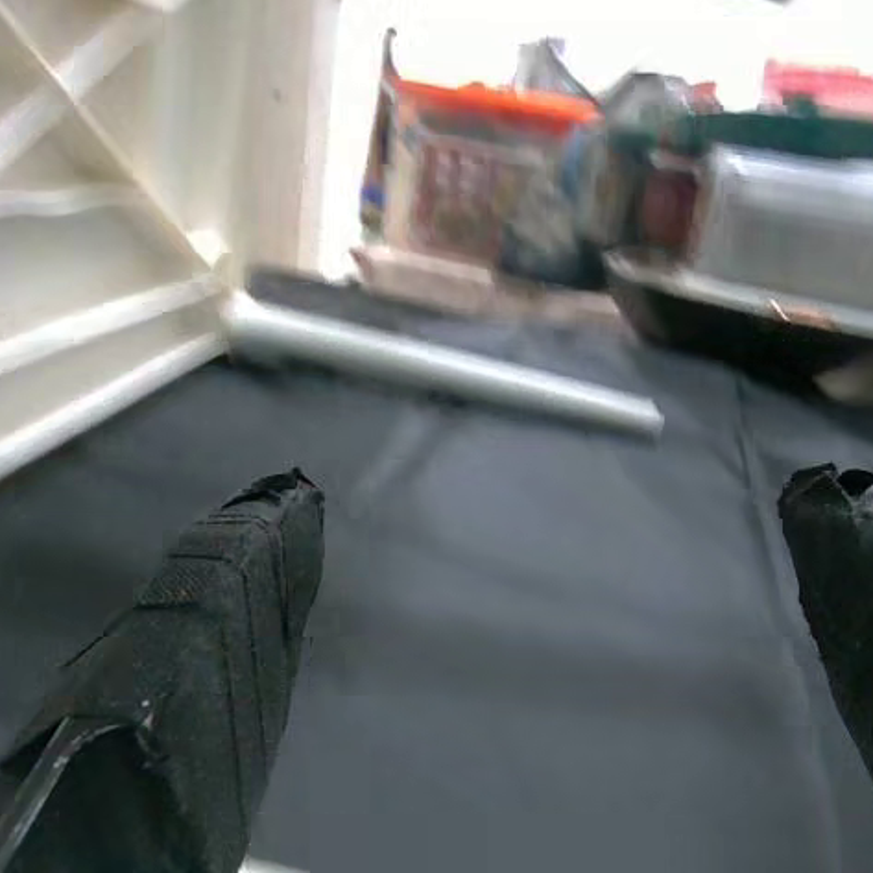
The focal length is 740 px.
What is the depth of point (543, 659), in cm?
32.1
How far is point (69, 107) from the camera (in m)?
0.348
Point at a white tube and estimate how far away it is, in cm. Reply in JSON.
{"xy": [263, 333], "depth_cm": 61.5}
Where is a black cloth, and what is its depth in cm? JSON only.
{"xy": [563, 674], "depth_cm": 31.5}
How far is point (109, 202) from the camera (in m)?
0.409
